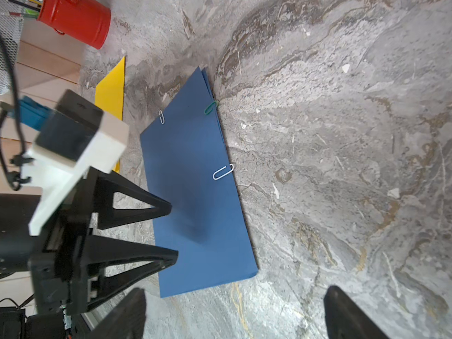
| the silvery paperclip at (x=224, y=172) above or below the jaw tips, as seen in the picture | Above. |
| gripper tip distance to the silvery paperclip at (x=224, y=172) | 148 mm. |
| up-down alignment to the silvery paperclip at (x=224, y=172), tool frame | Down 20 mm. |
